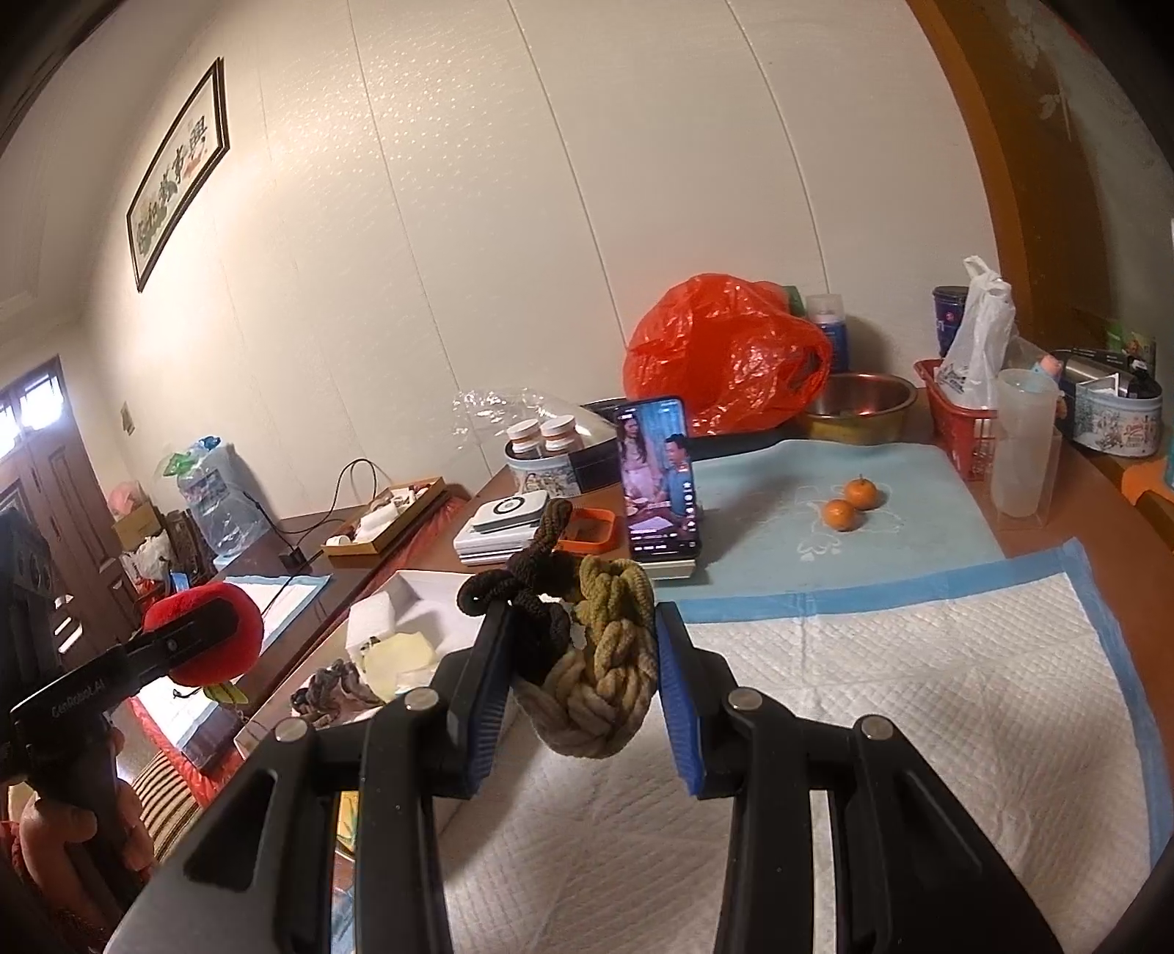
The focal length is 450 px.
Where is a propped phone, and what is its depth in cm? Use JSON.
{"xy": [660, 477], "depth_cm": 44.3}
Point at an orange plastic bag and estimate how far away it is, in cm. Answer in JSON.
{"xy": [726, 352], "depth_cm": 55.7}
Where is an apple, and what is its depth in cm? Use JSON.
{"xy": [238, 653], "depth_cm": 15.3}
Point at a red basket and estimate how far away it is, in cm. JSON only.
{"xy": [961, 433], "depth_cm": 37.6}
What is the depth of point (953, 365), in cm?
42.4
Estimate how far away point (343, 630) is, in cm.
45.0
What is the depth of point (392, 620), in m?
0.425
